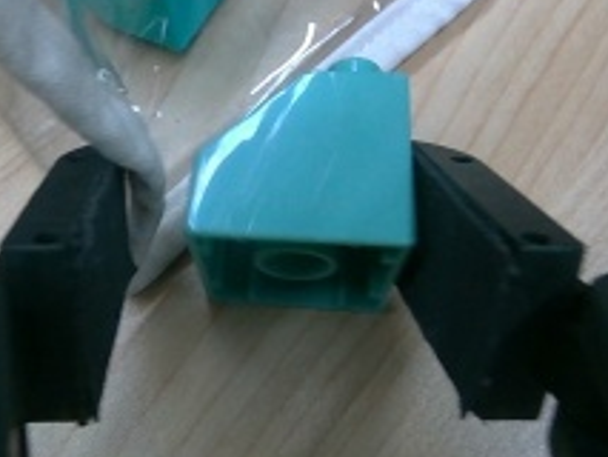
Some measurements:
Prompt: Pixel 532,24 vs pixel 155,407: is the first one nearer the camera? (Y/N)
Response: N

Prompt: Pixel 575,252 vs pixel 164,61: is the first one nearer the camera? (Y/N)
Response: Y

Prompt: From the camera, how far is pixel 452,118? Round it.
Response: It's roughly 5 inches from the lens.

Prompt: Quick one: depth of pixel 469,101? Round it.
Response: 5 inches or so.

